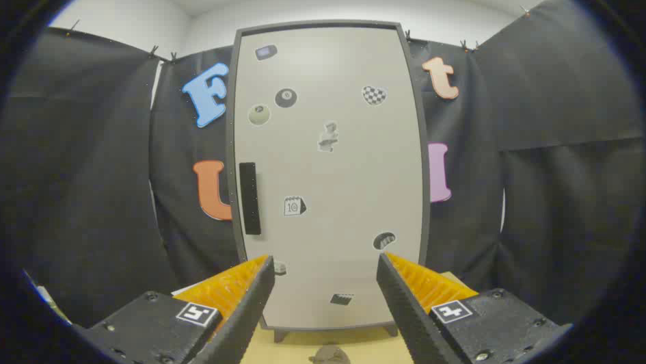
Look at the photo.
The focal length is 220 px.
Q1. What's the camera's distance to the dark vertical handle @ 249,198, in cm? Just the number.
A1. 34.3

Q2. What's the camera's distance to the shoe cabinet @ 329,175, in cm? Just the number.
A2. 34.2

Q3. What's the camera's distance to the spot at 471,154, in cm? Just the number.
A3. 77.9

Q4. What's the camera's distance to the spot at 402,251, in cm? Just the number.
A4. 35.1

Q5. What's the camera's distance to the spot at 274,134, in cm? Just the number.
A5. 33.7

